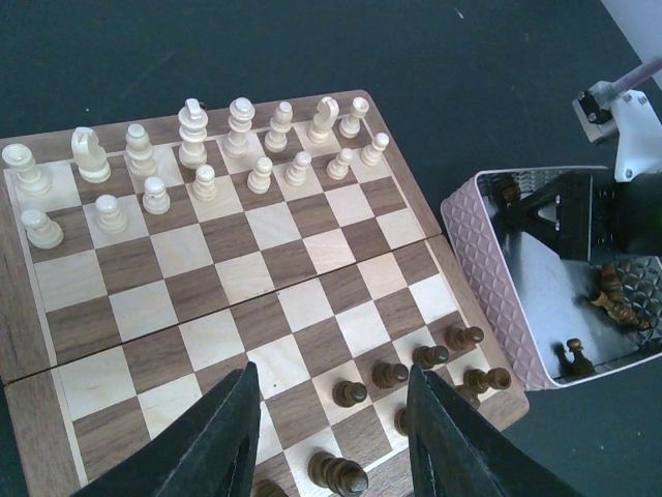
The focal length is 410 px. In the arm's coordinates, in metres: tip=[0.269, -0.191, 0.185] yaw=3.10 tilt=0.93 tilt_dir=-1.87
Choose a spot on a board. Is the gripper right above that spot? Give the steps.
Board: at (385, 292)
Spot straight below the gripper: (247, 418)
Offset right in the picture ≈ 0.087 m
Offset up in the picture ≈ 0.084 m
Picture right, in the arm's axes = (cos(yaw), sin(yaw)) = (cos(3.10), sin(3.10)) = (-0.999, 0.042)
Picture up, in the arm's axes = (-sin(yaw), cos(yaw)) = (-0.042, -0.999)
Move = offset right × picture right + offset up × picture up = 0.087 × (-0.999, 0.042) + 0.084 × (-0.042, -0.999) = (-0.090, -0.080) m
Goal = tip + move = (0.269, -0.191) + (-0.090, -0.080) = (0.179, -0.271) m
Length of the move = √((-0.090)² + (-0.080)²) = 0.120 m
Lined up (within 0.02 m)? 0.120 ≥ 0.02, so no
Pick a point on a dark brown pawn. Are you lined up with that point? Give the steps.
Dark brown pawn: at (348, 393)
Spot straight below the gripper: (247, 418)
Offset right in the picture ≈ 0.052 m
Offset up in the picture ≈ 0.013 m
Picture right, in the arm's axes = (cos(yaw), sin(yaw)) = (cos(3.10), sin(3.10)) = (-0.999, 0.042)
Picture up, in the arm's axes = (-sin(yaw), cos(yaw)) = (-0.042, -0.999)
Move = offset right × picture right + offset up × picture up = 0.052 × (-0.999, 0.042) + 0.013 × (-0.042, -0.999) = (-0.052, -0.011) m
Goal = tip + move = (0.269, -0.191) + (-0.052, -0.011) = (0.217, -0.202) m
Length of the move = √((-0.052)² + (-0.011)²) = 0.053 m
Lined up (within 0.02 m)? 0.053 ≥ 0.02, so no
